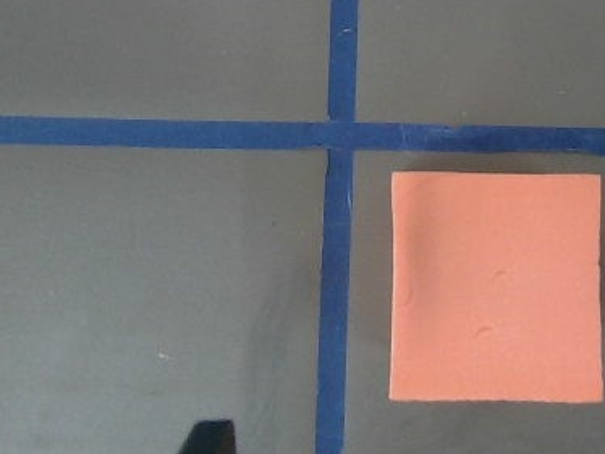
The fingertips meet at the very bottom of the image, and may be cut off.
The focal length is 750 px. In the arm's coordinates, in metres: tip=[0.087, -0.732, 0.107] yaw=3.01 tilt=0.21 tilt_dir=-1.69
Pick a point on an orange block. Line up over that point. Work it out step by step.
Orange block: pixel (495, 286)
Where the gripper would land: (451, 392)
Error right in the picture ≈ 0.012 m
Error up in the picture ≈ 0.029 m
Picture right, in the arm's axes = (cos(yaw), sin(yaw)) = (cos(3.01), sin(3.01)) = (-0.991, 0.131)
Picture up, in the arm's axes = (-sin(yaw), cos(yaw)) = (-0.131, -0.991)
Move = error right · picture right + error up · picture up = 0.012 · (-0.991, 0.131) + 0.029 · (-0.131, -0.991) = (-0.016, -0.027) m
Target = tip + move = (0.087, -0.732) + (-0.016, -0.027) = (0.071, -0.759) m
Length of the move = √((-0.016)² + (-0.027)²) = 0.031 m
Lined up before the move (within 0.02 m)? 0.031 ≥ 0.02, so no
